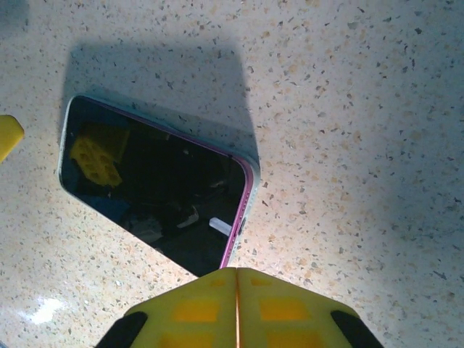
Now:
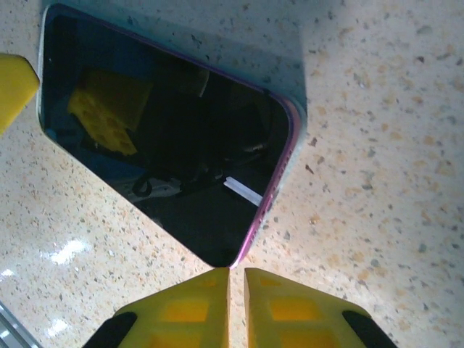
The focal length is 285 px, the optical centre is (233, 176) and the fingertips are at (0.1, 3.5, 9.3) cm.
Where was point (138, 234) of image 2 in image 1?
[142, 264]
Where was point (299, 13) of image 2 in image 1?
[249, 103]
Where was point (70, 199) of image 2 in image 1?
[82, 241]
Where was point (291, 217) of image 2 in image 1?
[256, 238]
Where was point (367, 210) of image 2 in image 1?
[305, 228]
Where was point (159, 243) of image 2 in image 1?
[159, 270]
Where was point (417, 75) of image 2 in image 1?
[321, 141]
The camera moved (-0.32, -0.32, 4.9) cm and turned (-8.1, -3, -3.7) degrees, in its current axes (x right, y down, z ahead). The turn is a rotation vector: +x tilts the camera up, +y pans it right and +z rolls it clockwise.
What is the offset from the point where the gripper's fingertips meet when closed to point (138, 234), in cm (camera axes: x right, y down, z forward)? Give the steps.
In image 1: (142, 264)
Lens distortion: small
Without the rotation = (142, 264) rotated by (8.1, 3, 3.7) degrees = (157, 215)
Disparity in x = 157 - 138 = 19 px
Pixels from centre = 157 - 233 = -76 px
Depth = (focal length * move right - pixels from centre * move ahead) / disparity = (285 * (-0.32) - (-76) * 4.9) / 19 = (-91.2 - (-372.4)) / 19 = 281.2 / 19 = 14.8 cm
Right of the camera = (x - centre x) * depth / focal length = (138 - 233) * 14.8 / 285 = -4.9 cm
Down from the camera = (y - centre y) * depth / focal length = (234 - 176) * 14.8 / 285 = 3.0 cm
From the fingertips = (right, down, depth) - fingertips = (-4.9, 3.0, 14.8) - (0.1, 3.5, 9.3) = (-5.0, -0.5, 5.5) cm
Between the fingers? no
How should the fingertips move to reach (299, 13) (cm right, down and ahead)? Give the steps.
In image 1: (249, 103)
Lens distortion: small
Without the rotation = (249, 103) rotated by (8.1, 3, 3.7) degrees = (271, 59)
Disparity in y = 59 - 13 = 46 px
Pixels from centre = 59 - 176 = -117 px
Depth = (focal length * move down - pixels from centre * move ahead) / disparity = (285 * (-0.32) - (-117) * 4.9) / 46 = (-91.2 - (-573.3)) / 46 = 482.1 / 46 = 10.5 cm
Right of the camera = (x - centre x) * depth / focal length = (299 - 233) * 10.5 / 285 = 2.4 cm
Down from the camera = (y - centre y) * depth / focal length = (13 - 176) * 10.5 / 285 = -6.0 cm
From the fingertips = (right, down, depth) - fingertips = (2.4, -6.0, 10.5) - (0.1, 3.5, 9.3) = (2.3, -9.5, 1.2) cm
Between the fingers? no
